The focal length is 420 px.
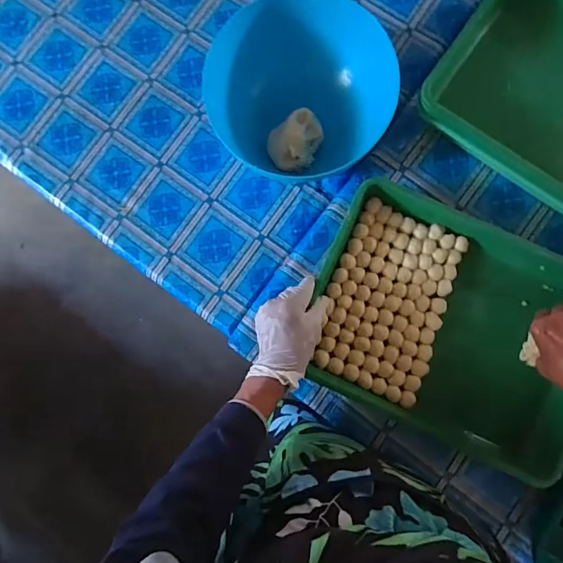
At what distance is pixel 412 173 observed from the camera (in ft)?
1.916

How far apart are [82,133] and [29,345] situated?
1006 millimetres

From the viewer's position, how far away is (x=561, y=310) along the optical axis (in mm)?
487

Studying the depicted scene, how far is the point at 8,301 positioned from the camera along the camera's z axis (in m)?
1.345

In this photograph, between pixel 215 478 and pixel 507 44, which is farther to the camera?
pixel 507 44

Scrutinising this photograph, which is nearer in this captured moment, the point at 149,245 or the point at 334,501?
the point at 334,501

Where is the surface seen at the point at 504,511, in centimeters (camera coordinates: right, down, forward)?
(27.7, 28.5, 51.9)

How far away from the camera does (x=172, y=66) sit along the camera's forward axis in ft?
2.118

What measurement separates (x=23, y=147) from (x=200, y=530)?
587 millimetres

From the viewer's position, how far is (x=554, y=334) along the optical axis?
1.531 feet

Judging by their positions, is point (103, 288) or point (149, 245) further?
point (103, 288)

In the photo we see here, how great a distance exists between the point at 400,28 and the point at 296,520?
0.678 metres

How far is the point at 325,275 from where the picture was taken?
531 mm

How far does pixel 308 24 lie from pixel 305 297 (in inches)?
14.47

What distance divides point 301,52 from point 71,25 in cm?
36.8

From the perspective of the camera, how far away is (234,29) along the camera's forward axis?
551mm

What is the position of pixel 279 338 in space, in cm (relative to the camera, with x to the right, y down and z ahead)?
(-0.2, 6.4, 47.3)

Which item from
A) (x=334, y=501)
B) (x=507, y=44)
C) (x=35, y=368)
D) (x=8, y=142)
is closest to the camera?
(x=334, y=501)

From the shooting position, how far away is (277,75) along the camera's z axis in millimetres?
594

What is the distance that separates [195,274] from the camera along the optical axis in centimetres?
61.3

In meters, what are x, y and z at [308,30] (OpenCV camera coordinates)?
(0.037, -0.336, 0.567)

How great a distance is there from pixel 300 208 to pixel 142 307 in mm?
993

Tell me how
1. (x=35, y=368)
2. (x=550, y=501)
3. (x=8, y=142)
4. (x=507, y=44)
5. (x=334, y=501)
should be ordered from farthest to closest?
(x=35, y=368), (x=8, y=142), (x=507, y=44), (x=550, y=501), (x=334, y=501)
